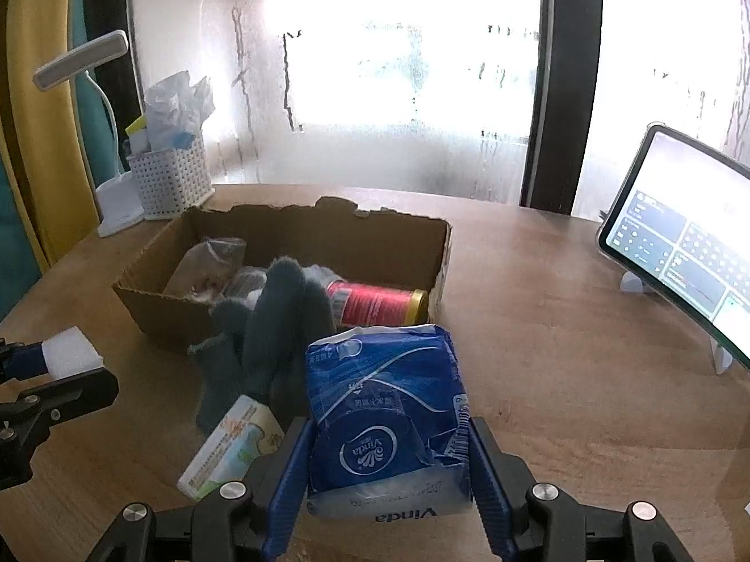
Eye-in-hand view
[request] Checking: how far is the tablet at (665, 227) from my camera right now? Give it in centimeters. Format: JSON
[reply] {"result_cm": 26.2}
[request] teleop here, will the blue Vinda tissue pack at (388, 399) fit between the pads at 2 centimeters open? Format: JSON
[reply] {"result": false}
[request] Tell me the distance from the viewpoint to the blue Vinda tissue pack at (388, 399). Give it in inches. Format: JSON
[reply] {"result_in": 4.5}
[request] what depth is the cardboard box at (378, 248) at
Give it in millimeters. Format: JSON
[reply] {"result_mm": 276}
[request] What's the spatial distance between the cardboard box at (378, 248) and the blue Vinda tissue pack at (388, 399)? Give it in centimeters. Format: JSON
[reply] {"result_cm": 18.4}
